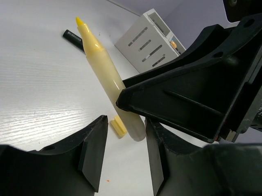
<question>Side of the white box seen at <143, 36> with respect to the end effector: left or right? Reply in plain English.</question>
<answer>To bring the tool in line with the white box seen at <143, 36>, nudge it right.</answer>
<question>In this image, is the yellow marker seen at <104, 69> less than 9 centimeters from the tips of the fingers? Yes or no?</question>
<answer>Yes.</answer>
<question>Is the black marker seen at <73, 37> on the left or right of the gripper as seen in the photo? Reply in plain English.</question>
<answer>For alignment with the black marker seen at <73, 37>, the direction of travel is left.</answer>
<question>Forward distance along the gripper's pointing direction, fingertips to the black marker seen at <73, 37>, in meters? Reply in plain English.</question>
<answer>Counting only the direction the gripper points, the black marker seen at <73, 37> is ahead of the jaw tips by 0.26 meters.</answer>
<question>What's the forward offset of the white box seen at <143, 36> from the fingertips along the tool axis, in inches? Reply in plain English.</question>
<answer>Moving straight along its axis, the tool tip reaches the level of the white box seen at <143, 36> after 13 inches.</answer>
